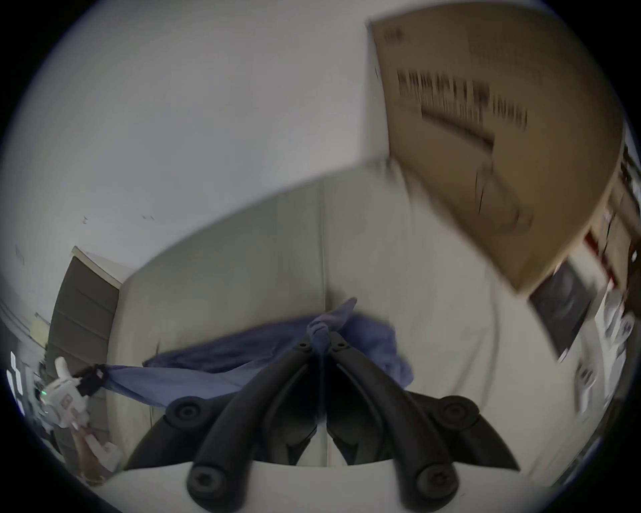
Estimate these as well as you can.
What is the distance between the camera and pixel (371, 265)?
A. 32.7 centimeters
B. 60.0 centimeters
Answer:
A
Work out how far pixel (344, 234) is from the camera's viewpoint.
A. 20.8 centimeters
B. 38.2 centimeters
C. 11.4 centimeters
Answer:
B
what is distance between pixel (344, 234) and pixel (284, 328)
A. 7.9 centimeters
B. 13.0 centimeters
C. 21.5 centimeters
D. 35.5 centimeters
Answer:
C
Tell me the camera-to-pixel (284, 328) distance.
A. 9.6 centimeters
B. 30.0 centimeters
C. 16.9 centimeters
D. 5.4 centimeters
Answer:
B
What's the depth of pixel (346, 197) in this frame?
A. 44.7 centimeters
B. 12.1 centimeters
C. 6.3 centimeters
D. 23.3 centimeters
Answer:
A
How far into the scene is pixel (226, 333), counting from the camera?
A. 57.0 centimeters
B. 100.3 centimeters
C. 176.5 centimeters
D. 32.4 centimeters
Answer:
D
